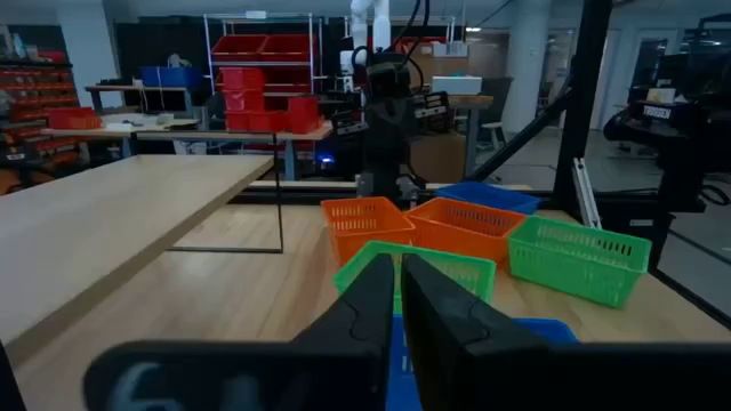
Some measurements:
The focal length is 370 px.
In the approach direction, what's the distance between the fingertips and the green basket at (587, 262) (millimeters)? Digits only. 298
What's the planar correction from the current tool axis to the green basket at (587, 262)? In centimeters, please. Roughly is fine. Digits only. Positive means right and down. [25, 16]
